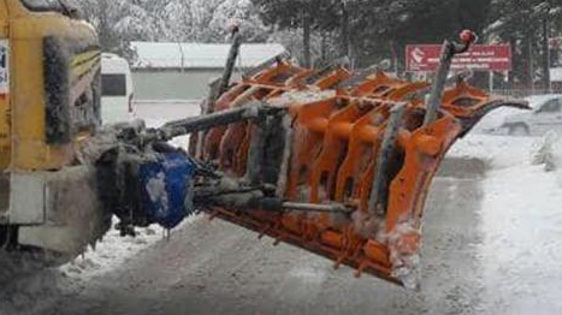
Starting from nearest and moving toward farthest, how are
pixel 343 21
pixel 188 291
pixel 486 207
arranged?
pixel 188 291 < pixel 486 207 < pixel 343 21

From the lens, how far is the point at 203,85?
1654 inches

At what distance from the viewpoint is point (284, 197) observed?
7784 mm

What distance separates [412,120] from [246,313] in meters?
1.69

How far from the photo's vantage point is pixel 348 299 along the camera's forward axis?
8329mm

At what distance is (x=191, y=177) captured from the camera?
7580mm

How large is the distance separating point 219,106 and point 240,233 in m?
2.33

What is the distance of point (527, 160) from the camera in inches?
779

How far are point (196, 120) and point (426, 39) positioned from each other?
37040 millimetres

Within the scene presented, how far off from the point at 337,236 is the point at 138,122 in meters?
1.72

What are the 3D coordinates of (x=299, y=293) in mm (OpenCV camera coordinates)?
(126, 967, 8550)

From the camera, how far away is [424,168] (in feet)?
23.2

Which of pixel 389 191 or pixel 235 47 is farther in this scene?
pixel 235 47

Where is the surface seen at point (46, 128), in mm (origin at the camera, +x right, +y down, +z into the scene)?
(-1356, -170, 6879)

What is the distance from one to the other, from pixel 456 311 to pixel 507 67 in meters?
33.3

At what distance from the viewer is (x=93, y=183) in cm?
731

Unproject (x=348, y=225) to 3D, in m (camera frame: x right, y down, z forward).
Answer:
(0.41, 0.42, 7.46)

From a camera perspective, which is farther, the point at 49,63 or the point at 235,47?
the point at 235,47

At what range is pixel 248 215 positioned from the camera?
8150 mm

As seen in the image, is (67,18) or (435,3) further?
(435,3)

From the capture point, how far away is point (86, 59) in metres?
7.54

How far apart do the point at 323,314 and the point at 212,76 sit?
34597mm

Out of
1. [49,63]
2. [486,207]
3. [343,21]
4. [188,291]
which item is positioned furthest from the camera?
[343,21]
